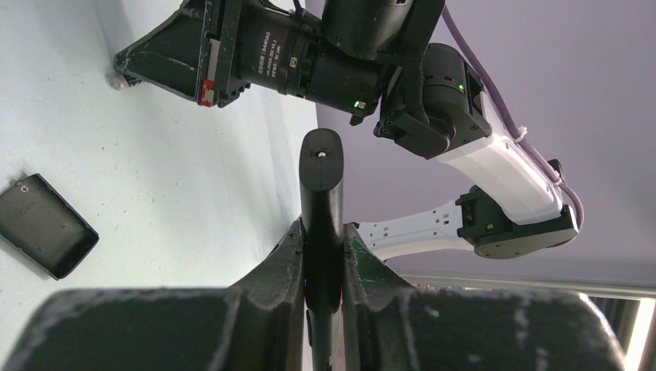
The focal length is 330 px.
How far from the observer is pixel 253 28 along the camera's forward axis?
0.235m

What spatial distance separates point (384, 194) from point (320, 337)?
78.2cm

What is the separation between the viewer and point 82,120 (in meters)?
0.243

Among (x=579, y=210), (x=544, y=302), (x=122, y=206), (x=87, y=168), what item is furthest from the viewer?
(x=579, y=210)

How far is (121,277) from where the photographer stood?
10.81 inches

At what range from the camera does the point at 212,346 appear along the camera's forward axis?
0.105 ft

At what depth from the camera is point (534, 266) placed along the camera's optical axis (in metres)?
0.873

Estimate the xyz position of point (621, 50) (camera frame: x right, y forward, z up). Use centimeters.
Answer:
(59.9, 67.9, 27.9)

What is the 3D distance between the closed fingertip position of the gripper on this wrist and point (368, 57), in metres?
0.130

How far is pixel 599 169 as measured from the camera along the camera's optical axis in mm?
760

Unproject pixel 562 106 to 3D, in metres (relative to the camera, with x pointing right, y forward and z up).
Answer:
(0.519, 0.736, 0.178)

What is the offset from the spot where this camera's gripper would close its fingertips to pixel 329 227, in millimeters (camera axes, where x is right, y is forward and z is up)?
(1, -43, 6)

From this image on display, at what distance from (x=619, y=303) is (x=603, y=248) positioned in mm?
3252

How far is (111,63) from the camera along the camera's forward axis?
0.266m

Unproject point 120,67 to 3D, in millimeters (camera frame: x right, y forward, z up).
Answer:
(-168, 264, 95)

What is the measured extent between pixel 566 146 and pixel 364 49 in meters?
0.755

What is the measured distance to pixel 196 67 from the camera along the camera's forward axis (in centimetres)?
25.7

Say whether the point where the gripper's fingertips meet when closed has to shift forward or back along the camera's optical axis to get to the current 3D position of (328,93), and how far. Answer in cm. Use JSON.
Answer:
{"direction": "forward", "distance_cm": 10.4}

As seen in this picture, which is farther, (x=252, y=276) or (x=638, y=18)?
(x=638, y=18)

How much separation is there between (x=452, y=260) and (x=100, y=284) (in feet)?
2.796

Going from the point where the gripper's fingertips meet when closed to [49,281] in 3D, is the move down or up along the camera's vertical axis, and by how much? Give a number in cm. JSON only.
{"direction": "down", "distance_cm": 4.5}

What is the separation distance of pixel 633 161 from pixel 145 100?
3.130ft

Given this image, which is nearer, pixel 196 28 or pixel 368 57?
pixel 368 57

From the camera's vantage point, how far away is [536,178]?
0.326 metres

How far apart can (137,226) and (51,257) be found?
75 millimetres

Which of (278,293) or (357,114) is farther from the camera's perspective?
(357,114)

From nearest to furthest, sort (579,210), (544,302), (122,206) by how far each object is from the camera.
1. (544,302)
2. (122,206)
3. (579,210)
